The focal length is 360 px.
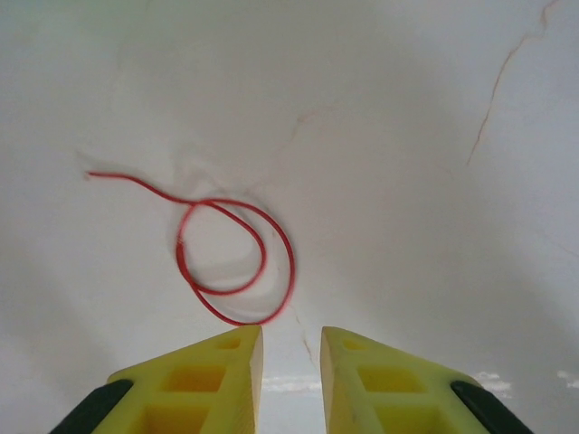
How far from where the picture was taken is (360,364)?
71mm

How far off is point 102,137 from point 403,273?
252 millimetres

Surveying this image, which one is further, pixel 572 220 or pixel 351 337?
pixel 572 220

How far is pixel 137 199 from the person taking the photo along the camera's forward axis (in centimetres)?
27.4

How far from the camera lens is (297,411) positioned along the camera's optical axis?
226mm

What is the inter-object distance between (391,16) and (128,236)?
239mm

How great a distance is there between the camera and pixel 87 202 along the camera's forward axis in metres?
0.29

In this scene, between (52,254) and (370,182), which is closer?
(370,182)

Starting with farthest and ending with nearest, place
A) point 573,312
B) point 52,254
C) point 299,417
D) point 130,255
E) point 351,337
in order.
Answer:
point 52,254, point 130,255, point 299,417, point 573,312, point 351,337

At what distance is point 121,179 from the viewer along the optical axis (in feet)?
0.92

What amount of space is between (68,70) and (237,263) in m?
0.23

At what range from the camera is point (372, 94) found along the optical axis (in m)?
0.21

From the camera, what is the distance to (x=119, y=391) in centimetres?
6.1

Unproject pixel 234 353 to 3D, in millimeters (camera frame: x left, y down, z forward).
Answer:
(11, 29, 75)

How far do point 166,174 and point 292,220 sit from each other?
105 mm

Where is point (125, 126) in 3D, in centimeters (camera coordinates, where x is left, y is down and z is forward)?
(12.8, -7.2, 27.9)

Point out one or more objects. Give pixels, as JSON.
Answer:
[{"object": "red cable", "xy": [180, 249]}]

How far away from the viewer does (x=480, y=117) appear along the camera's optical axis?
0.19 metres
